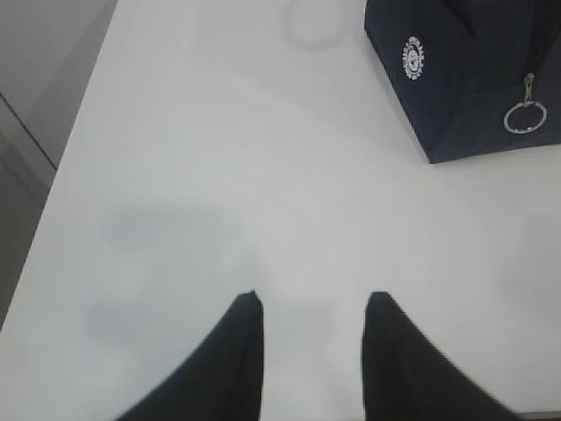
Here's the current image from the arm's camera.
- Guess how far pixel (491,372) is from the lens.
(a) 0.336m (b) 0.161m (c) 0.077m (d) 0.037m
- (a) 0.336m
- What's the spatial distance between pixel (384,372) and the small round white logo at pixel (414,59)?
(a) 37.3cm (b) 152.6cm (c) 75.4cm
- (a) 37.3cm
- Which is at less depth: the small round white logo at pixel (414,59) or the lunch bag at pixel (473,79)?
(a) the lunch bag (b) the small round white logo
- (a) the lunch bag
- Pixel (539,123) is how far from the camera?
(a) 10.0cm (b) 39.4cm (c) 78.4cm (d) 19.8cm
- (b) 39.4cm
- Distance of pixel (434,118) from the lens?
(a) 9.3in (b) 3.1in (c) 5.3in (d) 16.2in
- (d) 16.2in
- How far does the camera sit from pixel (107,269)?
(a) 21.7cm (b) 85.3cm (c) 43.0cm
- (c) 43.0cm
